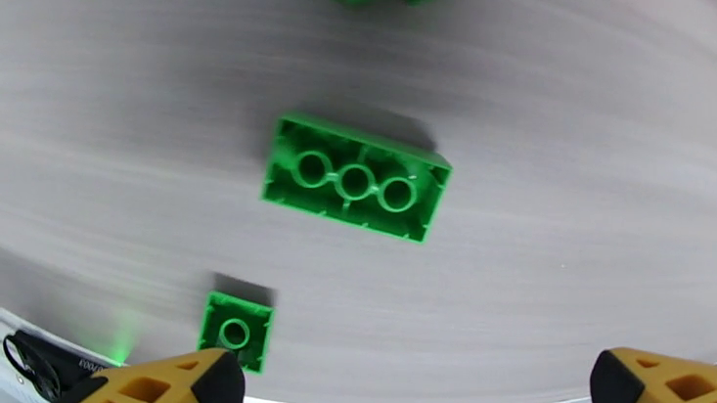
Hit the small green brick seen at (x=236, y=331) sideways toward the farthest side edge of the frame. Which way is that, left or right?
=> right
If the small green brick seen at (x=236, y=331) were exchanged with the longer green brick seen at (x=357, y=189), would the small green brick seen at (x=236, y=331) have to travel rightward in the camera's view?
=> yes
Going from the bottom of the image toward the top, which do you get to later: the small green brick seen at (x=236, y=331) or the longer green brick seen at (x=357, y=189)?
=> the longer green brick
